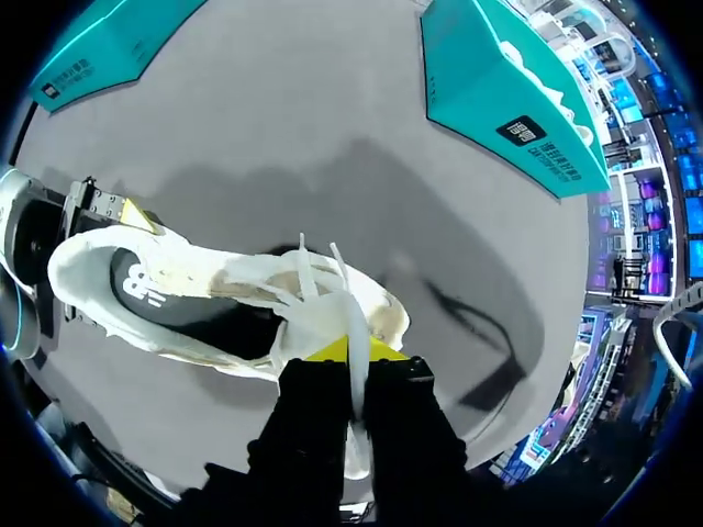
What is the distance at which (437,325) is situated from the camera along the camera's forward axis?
24.8 centimetres

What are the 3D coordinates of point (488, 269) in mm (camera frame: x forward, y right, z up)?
(271, 173, -21)

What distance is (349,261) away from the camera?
0.220 metres

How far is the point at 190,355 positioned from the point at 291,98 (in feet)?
0.913

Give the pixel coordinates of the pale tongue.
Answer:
[349,331]

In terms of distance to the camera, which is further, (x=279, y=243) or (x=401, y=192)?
(x=401, y=192)

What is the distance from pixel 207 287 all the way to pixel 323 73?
26.1cm

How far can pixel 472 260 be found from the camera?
0.263 meters

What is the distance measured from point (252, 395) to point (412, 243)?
233 mm

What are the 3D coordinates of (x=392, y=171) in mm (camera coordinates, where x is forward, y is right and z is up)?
(233, 38, 86)

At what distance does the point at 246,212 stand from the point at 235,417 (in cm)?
21.9

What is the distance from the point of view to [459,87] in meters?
0.182

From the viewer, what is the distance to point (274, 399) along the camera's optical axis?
0.195 meters

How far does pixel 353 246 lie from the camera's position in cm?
22.1

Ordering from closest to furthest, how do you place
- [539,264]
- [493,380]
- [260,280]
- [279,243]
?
[260,280] → [279,243] → [493,380] → [539,264]

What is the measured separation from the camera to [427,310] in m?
0.244

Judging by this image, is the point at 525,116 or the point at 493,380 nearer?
the point at 525,116

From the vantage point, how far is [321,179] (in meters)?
0.212
